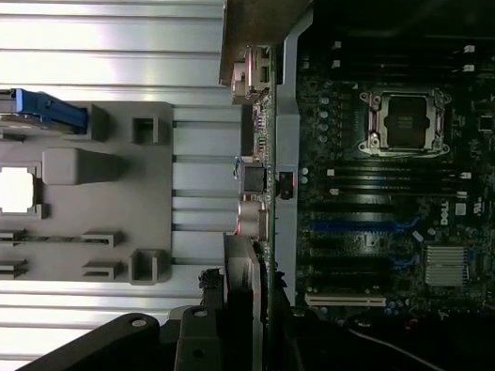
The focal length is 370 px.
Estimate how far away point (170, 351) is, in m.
0.098
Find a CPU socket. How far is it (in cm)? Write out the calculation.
Position in the image: (407, 117)
Edges: (368, 121), (443, 124)
Size in the image = sqrt((443 - 368)^2 + (124 - 121)^2) = 75 px
Actual size ≈ 8.4 cm
Distance = focal length * actual size / size in the image = 370 * 8.4 / 75 = 41.4 cm
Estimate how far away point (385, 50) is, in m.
0.402
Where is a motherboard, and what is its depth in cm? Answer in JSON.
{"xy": [411, 177], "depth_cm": 40.7}
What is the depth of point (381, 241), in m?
0.411
